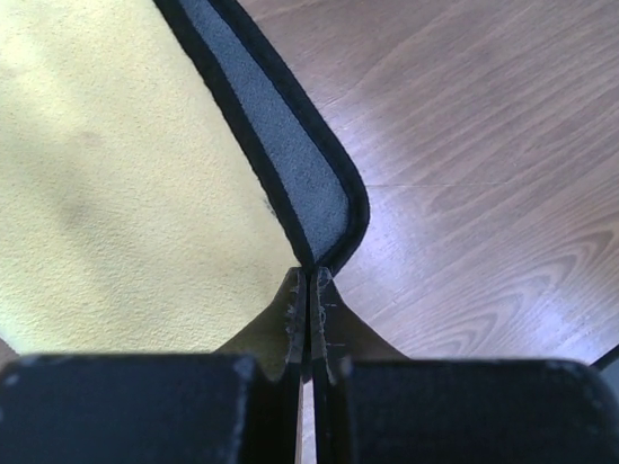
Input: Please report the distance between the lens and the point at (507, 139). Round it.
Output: roughly 0.23 m
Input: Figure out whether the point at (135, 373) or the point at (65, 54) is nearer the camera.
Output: the point at (135, 373)
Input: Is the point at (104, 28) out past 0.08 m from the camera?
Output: yes
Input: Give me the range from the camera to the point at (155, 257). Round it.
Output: roughly 0.19 m
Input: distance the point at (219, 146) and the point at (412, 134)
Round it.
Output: roughly 0.09 m
